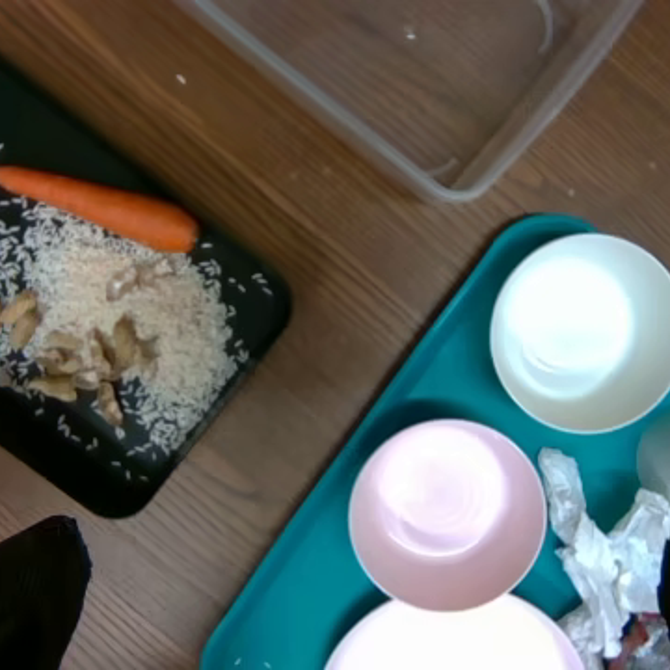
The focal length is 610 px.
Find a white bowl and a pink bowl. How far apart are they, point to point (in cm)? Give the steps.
White bowl: pixel (590, 317), depth ≈ 39.6 cm
Pink bowl: pixel (445, 503), depth ≈ 40.8 cm
Gap across the image ≈ 15.6 cm
Depth gap = 40.8 - 39.6 = 1.2 cm
Distance = sqrt(gap across the image^2 + depth gap^2) = sqrt(15.6^2 + 1.2^2) = 15.6 cm
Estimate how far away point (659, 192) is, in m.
0.405
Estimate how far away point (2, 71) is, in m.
0.380
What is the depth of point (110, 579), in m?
0.410
